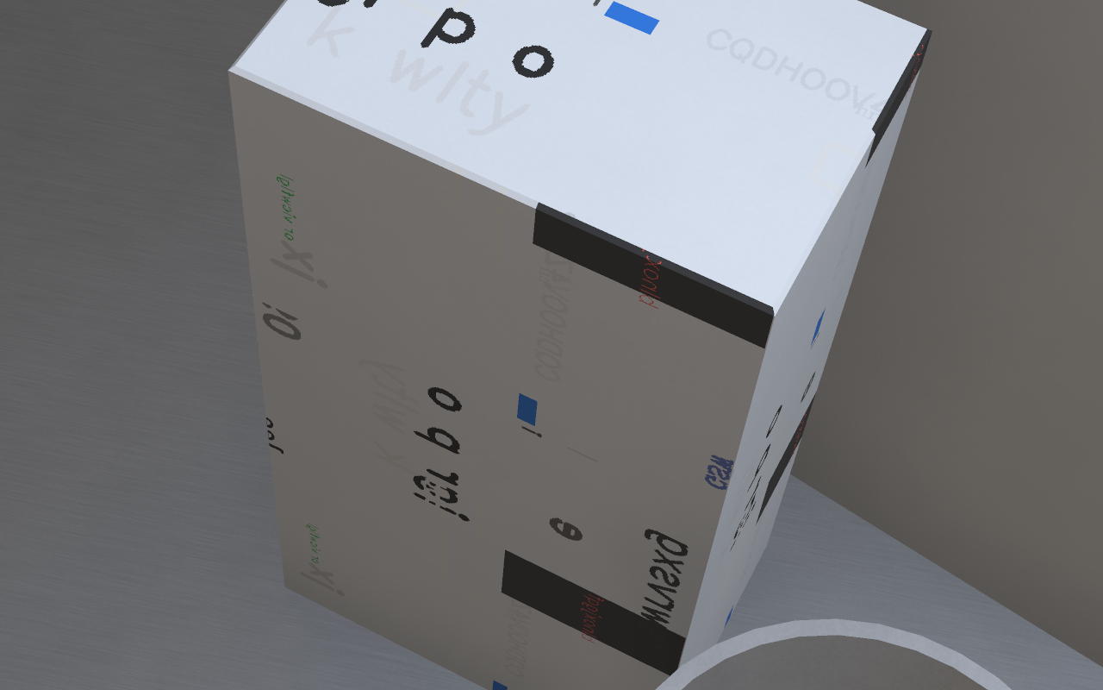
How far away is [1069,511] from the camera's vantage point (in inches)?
17.01

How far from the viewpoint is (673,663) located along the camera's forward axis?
39.9 centimetres

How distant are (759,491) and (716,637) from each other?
2.75 inches

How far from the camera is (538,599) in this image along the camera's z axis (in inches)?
15.97

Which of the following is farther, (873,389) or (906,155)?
(873,389)

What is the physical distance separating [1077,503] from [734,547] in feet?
0.264

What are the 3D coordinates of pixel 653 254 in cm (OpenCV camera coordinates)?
(1.5, -1.3, 29.9)

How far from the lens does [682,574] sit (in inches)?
14.53

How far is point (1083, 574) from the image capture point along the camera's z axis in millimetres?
445

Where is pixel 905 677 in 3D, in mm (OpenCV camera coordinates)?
(61, 57, 350)

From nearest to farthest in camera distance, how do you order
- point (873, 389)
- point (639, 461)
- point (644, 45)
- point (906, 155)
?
point (644, 45) < point (639, 461) < point (906, 155) < point (873, 389)

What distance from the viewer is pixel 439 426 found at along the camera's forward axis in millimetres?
370

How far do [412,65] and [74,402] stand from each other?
0.203 meters

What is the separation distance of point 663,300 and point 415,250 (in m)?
0.046

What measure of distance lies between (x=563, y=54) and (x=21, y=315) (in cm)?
22.7

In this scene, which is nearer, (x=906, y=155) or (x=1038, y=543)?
(x=906, y=155)

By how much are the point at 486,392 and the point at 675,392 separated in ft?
0.138

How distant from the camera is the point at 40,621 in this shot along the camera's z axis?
1.498 ft

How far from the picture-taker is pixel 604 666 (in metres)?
0.415

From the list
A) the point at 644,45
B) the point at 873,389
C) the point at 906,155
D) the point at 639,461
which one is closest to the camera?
the point at 644,45

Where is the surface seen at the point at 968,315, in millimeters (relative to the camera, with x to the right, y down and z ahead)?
(83, -6, 406)

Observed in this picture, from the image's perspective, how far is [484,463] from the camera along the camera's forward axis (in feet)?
1.222

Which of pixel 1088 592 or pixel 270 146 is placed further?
pixel 1088 592
